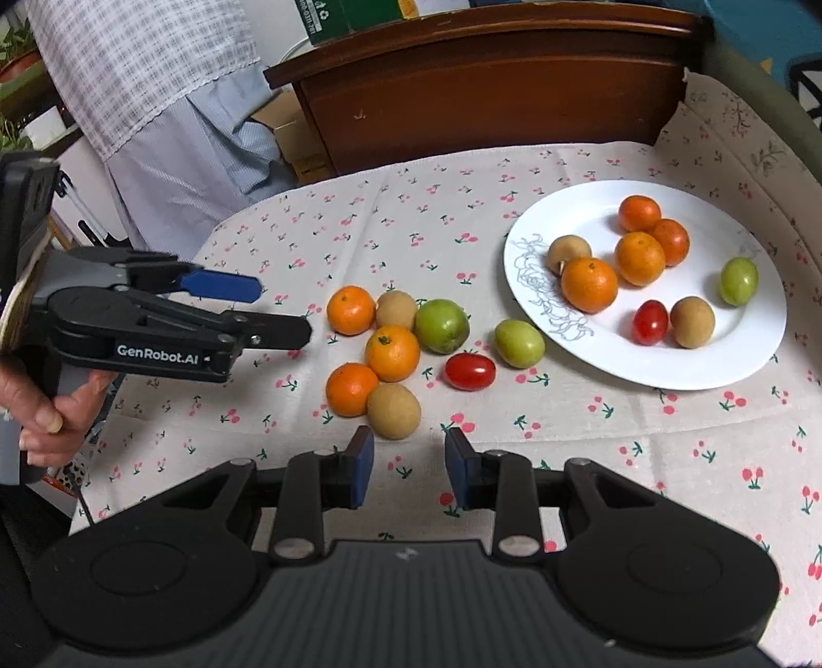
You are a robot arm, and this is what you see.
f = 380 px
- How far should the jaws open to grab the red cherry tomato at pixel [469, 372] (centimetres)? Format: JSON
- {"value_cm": 2.7}
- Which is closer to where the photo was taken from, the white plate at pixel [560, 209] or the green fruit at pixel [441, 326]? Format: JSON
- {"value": "green fruit"}
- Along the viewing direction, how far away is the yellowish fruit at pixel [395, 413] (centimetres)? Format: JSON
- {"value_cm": 18.4}
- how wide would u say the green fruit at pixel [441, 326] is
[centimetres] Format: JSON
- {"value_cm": 3.2}
